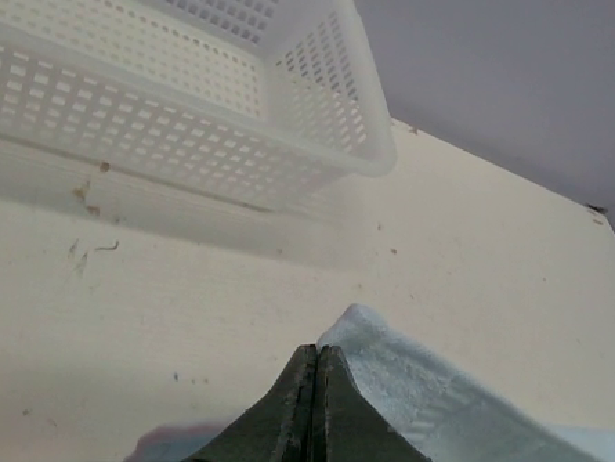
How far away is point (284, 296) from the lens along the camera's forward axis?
0.39 m

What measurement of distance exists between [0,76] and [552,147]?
69.3 cm

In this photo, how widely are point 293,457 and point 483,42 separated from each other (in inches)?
23.99

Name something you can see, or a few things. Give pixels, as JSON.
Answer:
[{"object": "towel", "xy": [440, 405]}]

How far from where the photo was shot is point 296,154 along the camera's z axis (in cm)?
33.5

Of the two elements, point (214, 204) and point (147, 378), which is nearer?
point (147, 378)

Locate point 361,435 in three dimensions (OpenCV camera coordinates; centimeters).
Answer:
(0.9, 3.3, 8.4)

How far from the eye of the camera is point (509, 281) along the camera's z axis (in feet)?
1.90

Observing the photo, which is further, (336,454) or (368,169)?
(368,169)

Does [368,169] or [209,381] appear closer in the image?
[209,381]

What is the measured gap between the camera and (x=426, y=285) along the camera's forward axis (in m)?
0.49

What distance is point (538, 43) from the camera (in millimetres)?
609

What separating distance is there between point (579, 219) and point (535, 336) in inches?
13.20

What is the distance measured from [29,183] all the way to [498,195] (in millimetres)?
539

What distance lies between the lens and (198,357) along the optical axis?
32.8cm

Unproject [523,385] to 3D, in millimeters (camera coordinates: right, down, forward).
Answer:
(203, 145, 485)

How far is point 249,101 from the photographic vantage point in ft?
1.65

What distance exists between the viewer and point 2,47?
0.26 m
